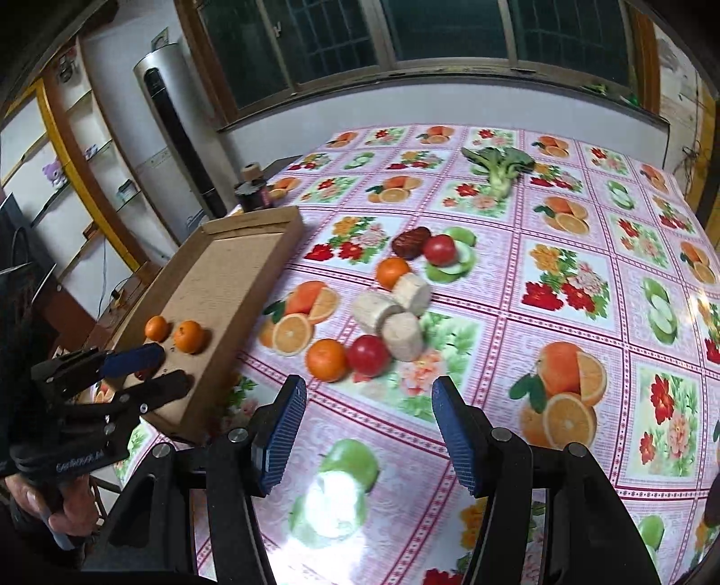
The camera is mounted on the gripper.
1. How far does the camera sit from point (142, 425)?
About 21.4 centimeters.
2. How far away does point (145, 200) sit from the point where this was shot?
About 138.0 centimeters.
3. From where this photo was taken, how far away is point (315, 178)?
About 49.4 centimeters.
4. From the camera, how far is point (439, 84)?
About 91.2 centimeters.
